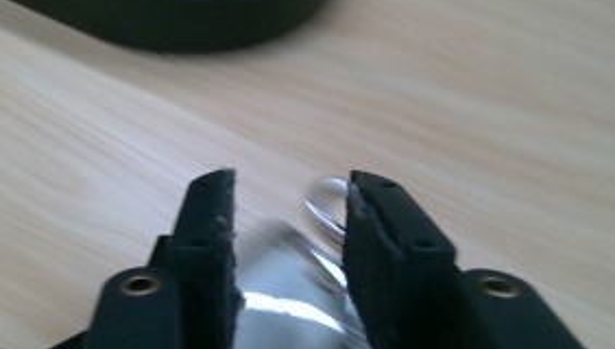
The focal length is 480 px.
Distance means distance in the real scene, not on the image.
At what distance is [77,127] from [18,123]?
2.0cm

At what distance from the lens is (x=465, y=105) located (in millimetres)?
204

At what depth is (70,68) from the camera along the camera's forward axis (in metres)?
0.173

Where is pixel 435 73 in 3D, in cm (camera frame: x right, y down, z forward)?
(5.4, -4.3, 21.2)

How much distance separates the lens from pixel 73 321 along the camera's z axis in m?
0.122

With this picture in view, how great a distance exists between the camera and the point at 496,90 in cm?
21.4

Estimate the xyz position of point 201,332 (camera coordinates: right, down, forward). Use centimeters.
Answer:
(-1.7, 2.5, 7.4)

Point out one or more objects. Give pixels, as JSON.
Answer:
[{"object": "small metal ring", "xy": [328, 206]}]

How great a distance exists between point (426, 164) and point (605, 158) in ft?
0.253

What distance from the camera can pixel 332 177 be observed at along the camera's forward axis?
0.554 feet

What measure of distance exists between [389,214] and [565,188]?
131mm

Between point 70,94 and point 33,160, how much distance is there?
0.101 ft

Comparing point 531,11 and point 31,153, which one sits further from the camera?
point 531,11

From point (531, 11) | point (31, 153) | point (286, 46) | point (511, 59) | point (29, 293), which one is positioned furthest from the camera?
point (531, 11)

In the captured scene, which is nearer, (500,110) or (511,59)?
(500,110)

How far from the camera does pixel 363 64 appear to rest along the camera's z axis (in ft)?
0.679

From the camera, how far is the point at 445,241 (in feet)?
0.255

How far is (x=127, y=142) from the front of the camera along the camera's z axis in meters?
0.159
